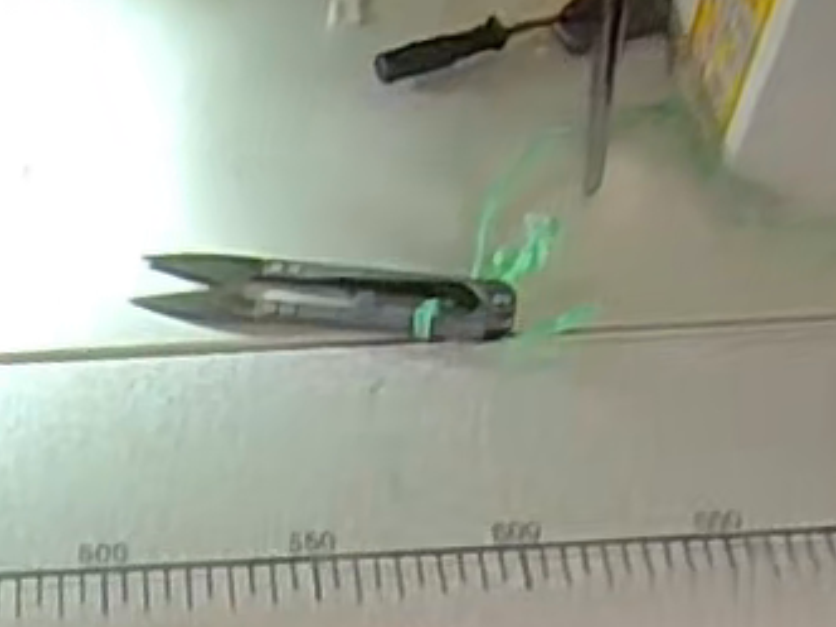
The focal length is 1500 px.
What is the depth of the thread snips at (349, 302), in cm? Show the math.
Edges: (135, 298), (515, 319)
True size: about 10.3 cm
Size in the image = sqrt((515 - 135)^2 + (319 - 298)^2) = 381 px
Distance from the camera = focal length * true size / size in the image = 1500 * 10.3 / 381 = 40.6 cm
